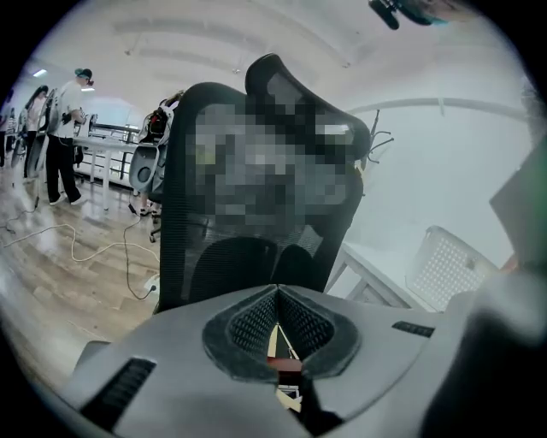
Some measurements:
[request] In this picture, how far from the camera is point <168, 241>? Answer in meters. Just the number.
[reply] 0.170
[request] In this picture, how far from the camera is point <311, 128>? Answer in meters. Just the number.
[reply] 0.242
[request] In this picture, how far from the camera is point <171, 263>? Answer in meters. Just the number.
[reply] 0.174
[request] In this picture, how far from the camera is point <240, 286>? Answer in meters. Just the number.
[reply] 0.240
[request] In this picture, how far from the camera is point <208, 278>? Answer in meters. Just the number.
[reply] 0.209
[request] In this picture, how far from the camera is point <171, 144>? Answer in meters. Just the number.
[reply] 0.151
